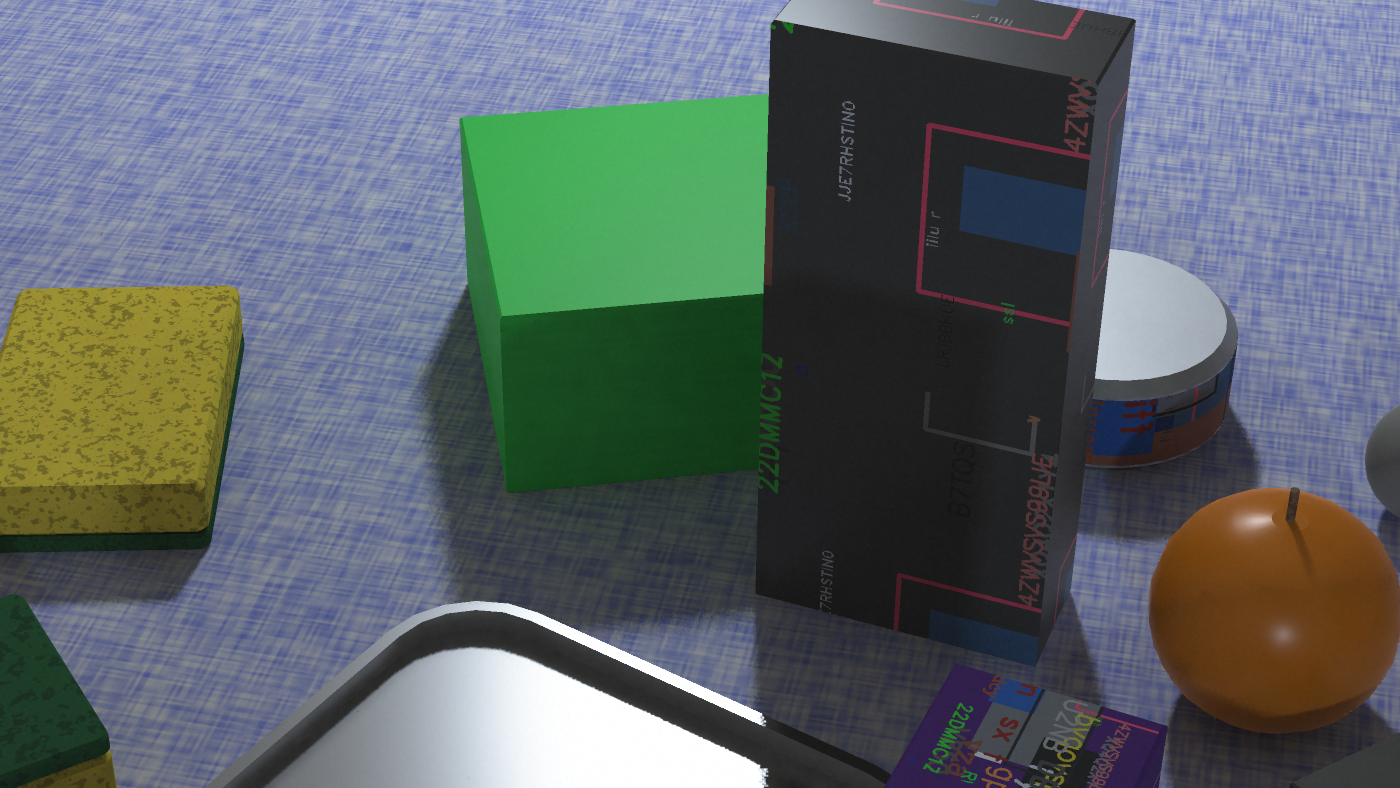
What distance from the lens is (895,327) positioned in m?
0.73

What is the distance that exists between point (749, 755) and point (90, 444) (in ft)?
0.76

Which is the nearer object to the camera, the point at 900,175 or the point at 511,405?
the point at 900,175

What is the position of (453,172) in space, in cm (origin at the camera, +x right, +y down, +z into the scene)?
(-9.2, -8.2, 100.1)

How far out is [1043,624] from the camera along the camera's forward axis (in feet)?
2.53

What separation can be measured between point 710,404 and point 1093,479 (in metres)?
0.12

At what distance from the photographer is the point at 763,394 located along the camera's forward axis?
758mm

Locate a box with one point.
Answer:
(934, 308)

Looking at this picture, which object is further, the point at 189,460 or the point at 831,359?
the point at 189,460

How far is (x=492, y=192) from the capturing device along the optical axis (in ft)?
2.82

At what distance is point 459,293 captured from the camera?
93.4 centimetres

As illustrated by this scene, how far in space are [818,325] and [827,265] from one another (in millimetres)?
20

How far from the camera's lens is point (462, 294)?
933 mm

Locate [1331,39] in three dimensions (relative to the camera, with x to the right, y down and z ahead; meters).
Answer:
(0.257, -0.144, 1.093)

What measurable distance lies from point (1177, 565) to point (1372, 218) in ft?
0.96

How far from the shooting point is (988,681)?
50.6 centimetres

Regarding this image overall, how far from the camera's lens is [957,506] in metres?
0.75
